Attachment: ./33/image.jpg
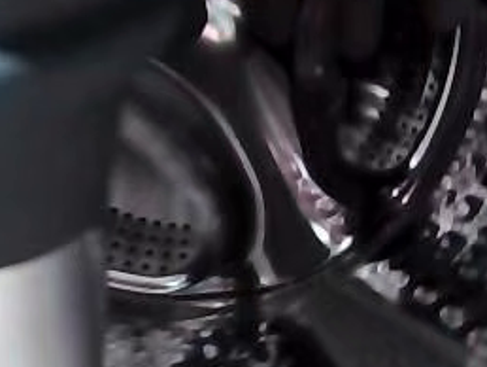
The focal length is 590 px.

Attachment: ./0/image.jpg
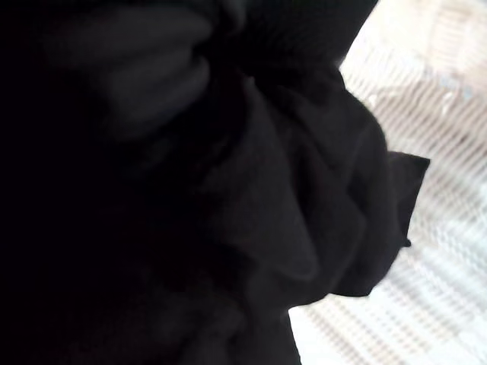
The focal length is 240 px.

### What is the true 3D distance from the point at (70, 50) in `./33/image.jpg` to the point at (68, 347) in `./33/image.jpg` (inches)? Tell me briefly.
About 1.8 in.

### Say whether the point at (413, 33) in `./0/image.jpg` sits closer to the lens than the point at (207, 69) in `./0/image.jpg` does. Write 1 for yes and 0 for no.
0

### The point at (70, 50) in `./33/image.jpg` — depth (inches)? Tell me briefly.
2.5 in, roughly.

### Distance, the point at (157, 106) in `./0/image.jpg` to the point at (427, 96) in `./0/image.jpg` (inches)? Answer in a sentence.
It's about 8.1 in.

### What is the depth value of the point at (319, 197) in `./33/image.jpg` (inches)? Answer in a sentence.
I'd estimate 21.0 in.

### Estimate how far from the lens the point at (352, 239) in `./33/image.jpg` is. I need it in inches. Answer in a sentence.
It's about 21.3 in away.

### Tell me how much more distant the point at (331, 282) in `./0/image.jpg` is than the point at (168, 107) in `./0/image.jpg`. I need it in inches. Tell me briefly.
0.8 in.

